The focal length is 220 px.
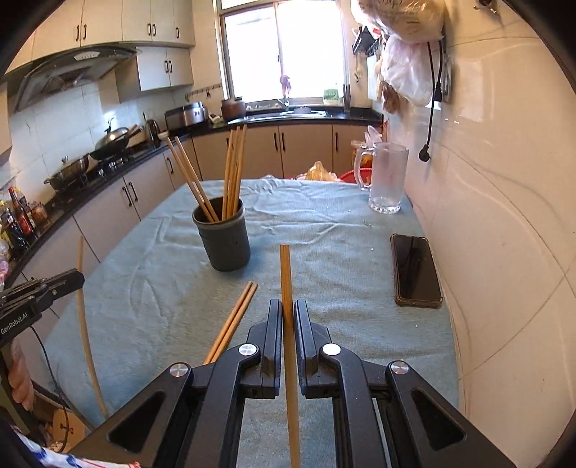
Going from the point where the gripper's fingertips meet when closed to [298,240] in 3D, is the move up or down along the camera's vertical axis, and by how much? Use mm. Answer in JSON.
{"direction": "up", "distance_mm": 52}

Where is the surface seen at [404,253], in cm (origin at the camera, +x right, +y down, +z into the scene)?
(21.2, 0.9, 34.8)

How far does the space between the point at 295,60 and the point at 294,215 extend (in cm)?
191.5

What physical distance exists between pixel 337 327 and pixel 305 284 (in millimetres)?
85

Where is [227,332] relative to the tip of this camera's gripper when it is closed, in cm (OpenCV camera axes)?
(-7.6, 7.3, 14.1)

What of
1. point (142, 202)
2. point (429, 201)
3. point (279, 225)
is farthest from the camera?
point (142, 202)

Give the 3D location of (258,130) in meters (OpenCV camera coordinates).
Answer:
(-0.182, -0.843, 1.408)

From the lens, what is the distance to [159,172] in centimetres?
125.7

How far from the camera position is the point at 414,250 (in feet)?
1.147

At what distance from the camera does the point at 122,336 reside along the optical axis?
260 millimetres

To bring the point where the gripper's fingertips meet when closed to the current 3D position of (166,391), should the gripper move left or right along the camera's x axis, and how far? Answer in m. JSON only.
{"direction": "left", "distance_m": 0.037}

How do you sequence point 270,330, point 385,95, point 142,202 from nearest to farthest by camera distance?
point 270,330 < point 385,95 < point 142,202

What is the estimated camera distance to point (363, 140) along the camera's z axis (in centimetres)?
128.6

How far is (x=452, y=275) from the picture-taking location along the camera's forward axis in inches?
16.72

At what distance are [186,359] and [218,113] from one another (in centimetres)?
224.1

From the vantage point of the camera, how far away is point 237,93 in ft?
5.829

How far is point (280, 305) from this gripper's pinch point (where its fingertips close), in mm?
16

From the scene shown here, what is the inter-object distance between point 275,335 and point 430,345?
25.6 centimetres

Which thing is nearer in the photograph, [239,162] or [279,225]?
[239,162]

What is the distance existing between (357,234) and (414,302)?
18.3 cm

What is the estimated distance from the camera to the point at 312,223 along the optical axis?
0.453 m

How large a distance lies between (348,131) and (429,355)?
1.426 meters

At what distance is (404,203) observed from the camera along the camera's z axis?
49.5cm

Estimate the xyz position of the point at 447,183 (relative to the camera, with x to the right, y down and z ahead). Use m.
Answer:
(0.436, -0.173, 0.452)

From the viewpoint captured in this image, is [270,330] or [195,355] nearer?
[270,330]

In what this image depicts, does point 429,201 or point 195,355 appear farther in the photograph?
point 429,201

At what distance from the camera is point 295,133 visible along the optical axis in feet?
4.508
